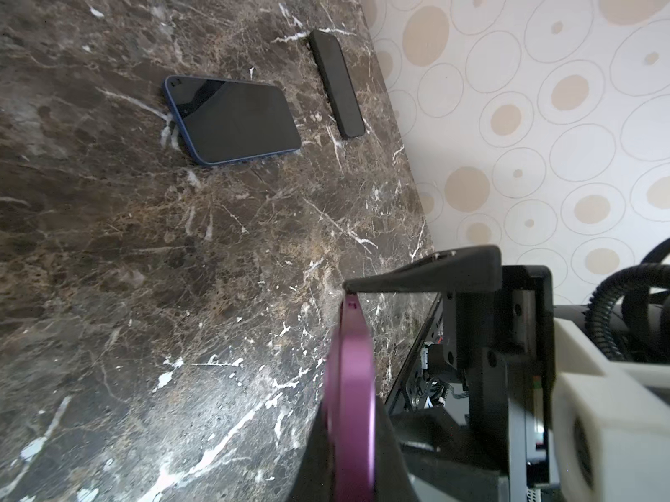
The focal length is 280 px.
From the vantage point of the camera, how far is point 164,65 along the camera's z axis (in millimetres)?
247

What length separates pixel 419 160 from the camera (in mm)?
717

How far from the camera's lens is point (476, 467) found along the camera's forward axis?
132 millimetres

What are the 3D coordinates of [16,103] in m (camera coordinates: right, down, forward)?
(-0.185, -0.081, 0.175)

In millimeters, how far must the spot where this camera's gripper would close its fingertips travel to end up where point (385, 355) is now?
362

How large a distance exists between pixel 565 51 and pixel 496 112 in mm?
139

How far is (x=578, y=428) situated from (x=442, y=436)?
0.368 feet

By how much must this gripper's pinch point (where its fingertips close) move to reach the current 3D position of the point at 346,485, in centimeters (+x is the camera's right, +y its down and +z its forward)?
(-0.2, -0.4, -3.3)

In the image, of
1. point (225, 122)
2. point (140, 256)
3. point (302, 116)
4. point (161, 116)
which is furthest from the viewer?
point (302, 116)

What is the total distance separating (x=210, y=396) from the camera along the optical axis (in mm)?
226

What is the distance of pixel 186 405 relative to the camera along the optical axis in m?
0.212

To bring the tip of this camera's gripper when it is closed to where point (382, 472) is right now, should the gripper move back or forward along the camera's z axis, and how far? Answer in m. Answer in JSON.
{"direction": "back", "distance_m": 0.031}

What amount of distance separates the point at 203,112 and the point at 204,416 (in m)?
0.235

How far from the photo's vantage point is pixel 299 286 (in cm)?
32.0

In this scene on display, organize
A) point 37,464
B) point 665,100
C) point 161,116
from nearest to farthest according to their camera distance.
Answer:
point 37,464, point 161,116, point 665,100

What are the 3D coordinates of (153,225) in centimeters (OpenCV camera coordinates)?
(-13.5, -1.8, 21.8)

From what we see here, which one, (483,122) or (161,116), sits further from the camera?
(483,122)

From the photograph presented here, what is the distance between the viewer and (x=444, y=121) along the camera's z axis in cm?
65.7

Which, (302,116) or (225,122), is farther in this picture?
(302,116)

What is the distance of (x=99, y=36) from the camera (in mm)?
214

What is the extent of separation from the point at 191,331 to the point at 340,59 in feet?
1.457

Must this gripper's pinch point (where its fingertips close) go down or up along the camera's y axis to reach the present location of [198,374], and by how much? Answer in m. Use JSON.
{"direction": "down", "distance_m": 0.037}

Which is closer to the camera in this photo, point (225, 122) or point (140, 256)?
point (140, 256)

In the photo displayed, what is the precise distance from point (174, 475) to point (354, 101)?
1.621ft

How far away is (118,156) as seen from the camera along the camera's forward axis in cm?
20.9

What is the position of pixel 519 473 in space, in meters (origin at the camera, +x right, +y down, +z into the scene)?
(0.087, 0.098, 0.128)

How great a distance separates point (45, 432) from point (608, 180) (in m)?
0.828
